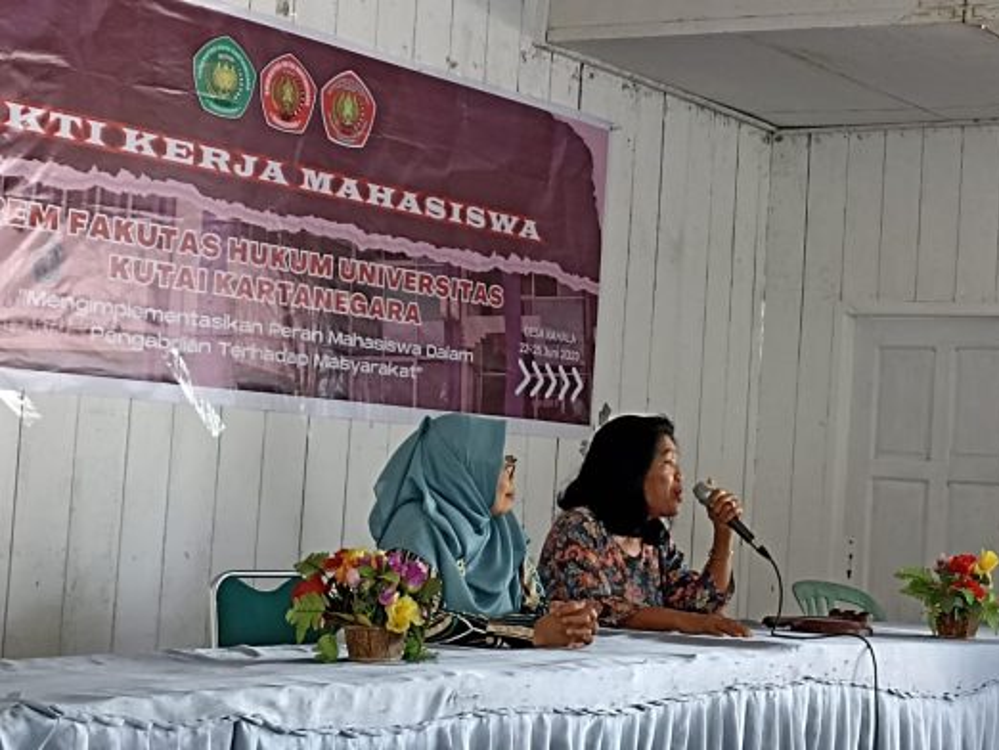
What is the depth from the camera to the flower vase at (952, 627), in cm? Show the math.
Edge pixels: (932, 624), (979, 625)
Actual size across the line of sight ≈ 12.7 cm
Size in pixels = √((979 - 932)² + (625 - 624)²) = 47 px
Focal length ≈ 1970 px
Depth = focal length × actual size / size in pixels = 1970 × 12.7 / 47 = 532.3 cm
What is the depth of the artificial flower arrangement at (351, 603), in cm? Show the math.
Edge pixels: (289, 604), (439, 604)
Actual size across the line of sight ≈ 27.1 cm
Size in pixels = 439 - 289 = 150 px
Depth = focal length × actual size / size in pixels = 1970 × 27.1 / 150 = 355.9 cm
